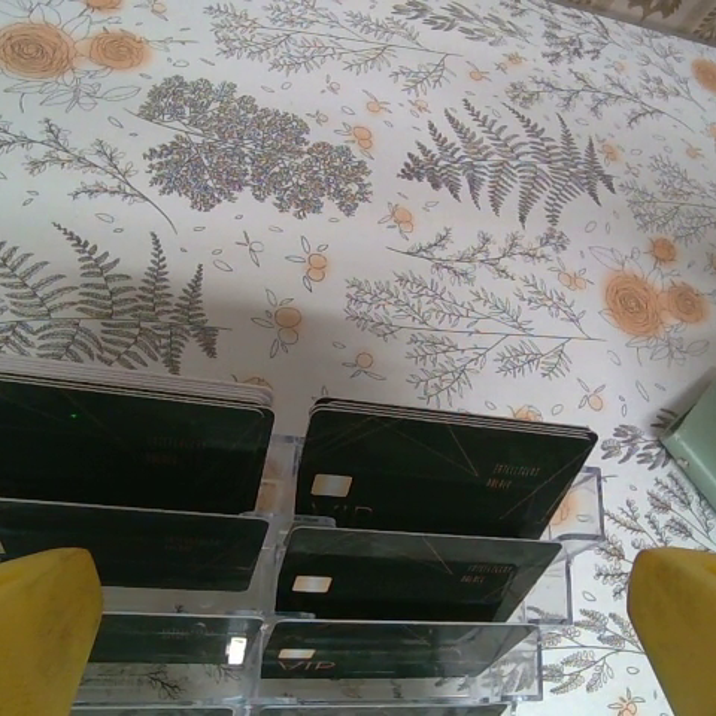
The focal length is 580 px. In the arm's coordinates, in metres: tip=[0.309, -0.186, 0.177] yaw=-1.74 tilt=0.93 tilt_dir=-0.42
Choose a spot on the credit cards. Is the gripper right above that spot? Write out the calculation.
Credit cards: at (445, 470)
Where the gripper would land: (287, 599)
Error right in the picture ≈ 0.039 m
Error up in the picture ≈ 0.034 m
Picture right, in the arm's axes = (cos(yaw), sin(yaw)) = (cos(-1.74), sin(-1.74)) = (-0.168, -0.986)
Picture up, in the arm's axes = (-sin(yaw), cos(yaw)) = (0.986, -0.168)
Move = error right · picture right + error up · picture up = 0.039 · (-0.168, -0.986) + 0.034 · (0.986, -0.168) = (0.027, -0.044) m
Goal = tip + move = (0.309, -0.186) + (0.027, -0.044) = (0.336, -0.230) m
Distance to move = √(0.027² + (-0.044)²) = 0.052 m
Lined up (within 0.02 m)? 0.052 ≥ 0.02, so no
